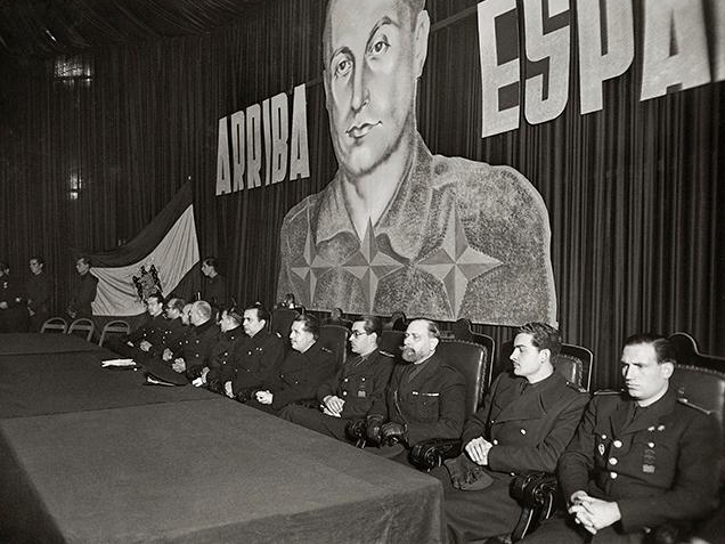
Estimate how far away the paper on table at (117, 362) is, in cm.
427.0
